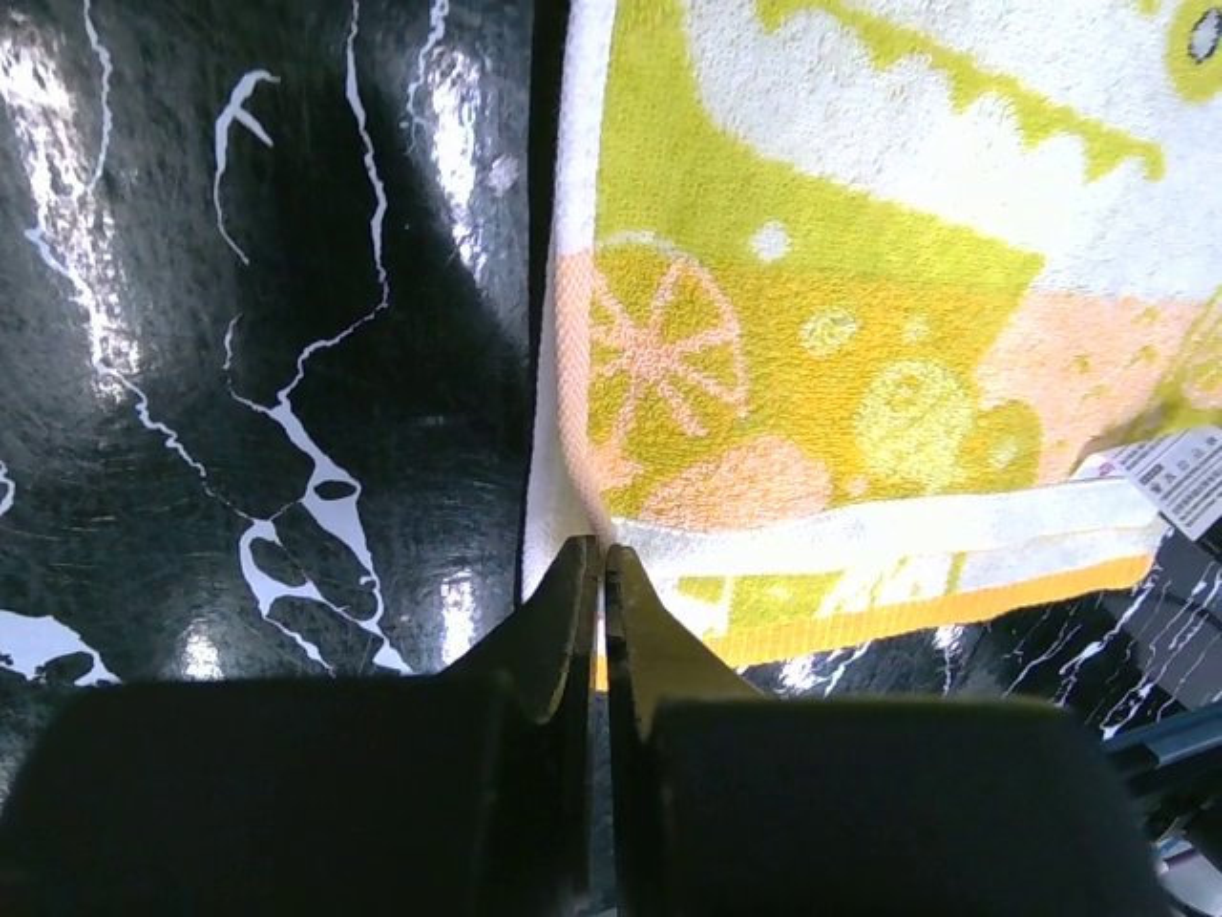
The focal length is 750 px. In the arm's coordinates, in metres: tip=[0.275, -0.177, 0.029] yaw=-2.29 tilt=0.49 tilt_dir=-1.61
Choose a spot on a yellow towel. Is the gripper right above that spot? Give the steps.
Yellow towel: at (888, 258)
Where the gripper would land: (582, 526)
Error right in the image ≈ 0.069 m
Error up in the image ≈ 0.051 m
Image right, in the arm's axes = (cos(yaw), sin(yaw)) = (cos(-2.29), sin(-2.29)) = (-0.659, -0.752)
Image up, in the arm's axes = (-sin(yaw), cos(yaw)) = (0.752, -0.659)
Move = error right * image right + error up * image up = 0.069 * (-0.659, -0.752) + 0.051 * (0.752, -0.659) = (-0.007, -0.085) m
Target = tip + move = (0.275, -0.177) + (-0.007, -0.085) = (0.268, -0.262) m
Length of the move = sqrt((-0.007)^2 + (-0.085)^2) = 0.085 m
Lined up (within 0.02 m)? 0.085 >= 0.02, so no
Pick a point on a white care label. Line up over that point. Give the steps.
White care label: at (1173, 469)
Where the gripper would land: (582, 526)
Error right in the image ≈ 0.188 m
Error up in the image ≈ -0.023 m (measured parallel to the ground, though from here the point appears above the landing spot)
Image right, in the arm's axes = (cos(yaw), sin(yaw)) = (cos(-2.29), sin(-2.29)) = (-0.659, -0.752)
Image up, in the arm's axes = (-sin(yaw), cos(yaw)) = (0.752, -0.659)
Move = error right * image right + error up * image up = 0.188 * (-0.659, -0.752) + (-0.023) * (0.752, -0.659) = (-0.141, -0.126) m
Target = tip + move = (0.275, -0.177) + (-0.141, -0.126) = (0.134, -0.303) m
Length of the move = sqrt((-0.141)^2 + (-0.126)^2) = 0.189 m
Lined up already (within 0.02 m)? 0.189 >= 0.02, so no
